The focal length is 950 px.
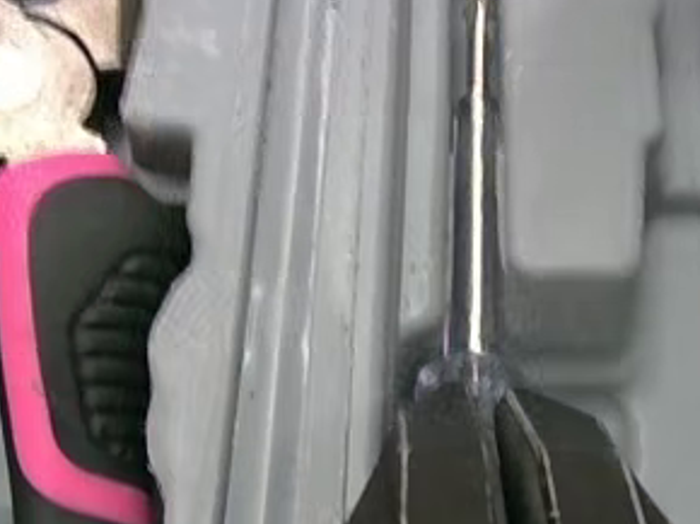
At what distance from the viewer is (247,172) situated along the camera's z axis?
113mm

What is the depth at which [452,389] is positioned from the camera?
0.097 metres

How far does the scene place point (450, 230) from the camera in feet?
0.370

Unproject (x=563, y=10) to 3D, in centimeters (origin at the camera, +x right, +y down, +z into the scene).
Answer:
(2.8, -3.3, 12.6)

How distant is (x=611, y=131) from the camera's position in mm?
115

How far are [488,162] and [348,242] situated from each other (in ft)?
0.071

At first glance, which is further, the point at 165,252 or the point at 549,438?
the point at 165,252

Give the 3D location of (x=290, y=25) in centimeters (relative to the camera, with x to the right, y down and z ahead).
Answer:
(-0.7, -3.0, 12.6)

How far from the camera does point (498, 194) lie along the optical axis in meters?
0.114

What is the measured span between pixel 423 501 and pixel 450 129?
0.059m

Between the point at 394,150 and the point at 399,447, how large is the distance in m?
0.041

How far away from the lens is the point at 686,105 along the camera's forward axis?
0.122 meters

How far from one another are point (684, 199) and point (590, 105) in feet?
0.054

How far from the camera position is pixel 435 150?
11.8cm

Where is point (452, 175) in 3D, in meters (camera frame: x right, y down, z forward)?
(0.013, -0.010, 0.117)

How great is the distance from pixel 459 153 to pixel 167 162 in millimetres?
36

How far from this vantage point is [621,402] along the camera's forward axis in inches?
4.11

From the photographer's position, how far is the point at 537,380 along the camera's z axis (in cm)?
10.5

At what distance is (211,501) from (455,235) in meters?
0.041

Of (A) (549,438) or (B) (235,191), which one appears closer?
(A) (549,438)
